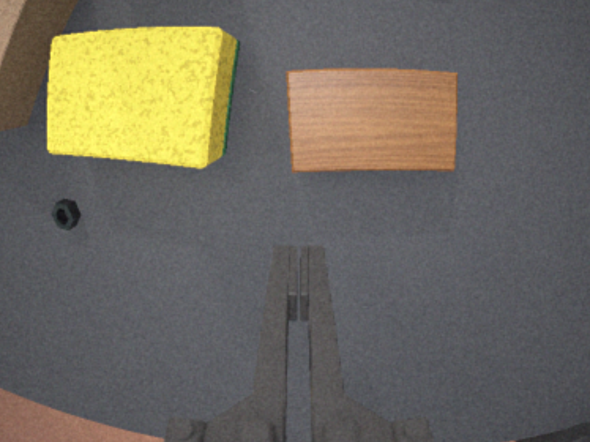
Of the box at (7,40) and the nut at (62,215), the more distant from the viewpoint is the nut.
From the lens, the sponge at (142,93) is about 5 in away.
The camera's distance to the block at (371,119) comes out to 5 in.
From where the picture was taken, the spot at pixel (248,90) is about 6 in away.
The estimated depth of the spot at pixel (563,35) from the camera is 5 in.
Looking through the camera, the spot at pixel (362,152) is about 5 in away.
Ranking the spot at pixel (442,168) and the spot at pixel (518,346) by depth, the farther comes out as the spot at pixel (518,346).
